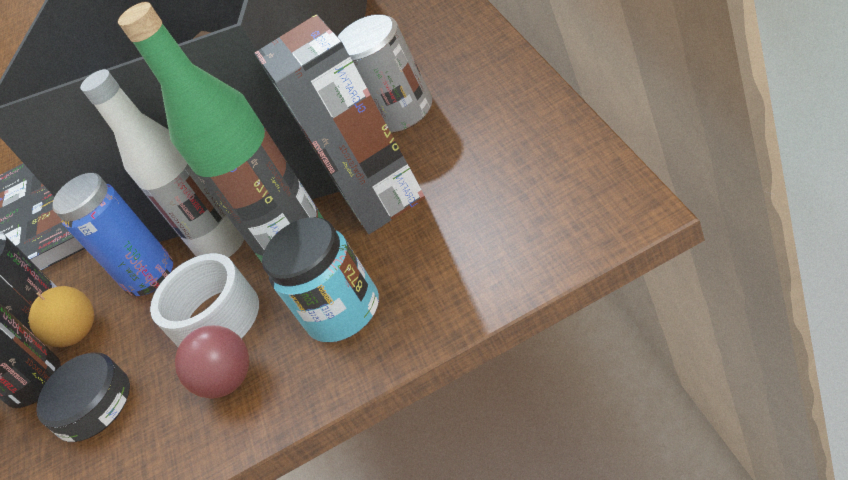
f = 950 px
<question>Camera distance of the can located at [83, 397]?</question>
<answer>35.1 inches.</answer>
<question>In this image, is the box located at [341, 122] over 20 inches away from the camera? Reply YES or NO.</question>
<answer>YES.</answer>
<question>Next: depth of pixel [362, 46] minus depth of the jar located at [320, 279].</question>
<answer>6.8 inches.</answer>
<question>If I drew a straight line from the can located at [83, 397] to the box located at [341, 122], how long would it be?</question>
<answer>14.0 inches.</answer>
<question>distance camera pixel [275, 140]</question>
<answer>38.1 inches.</answer>
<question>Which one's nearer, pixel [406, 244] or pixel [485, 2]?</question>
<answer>Pixel [406, 244].</answer>
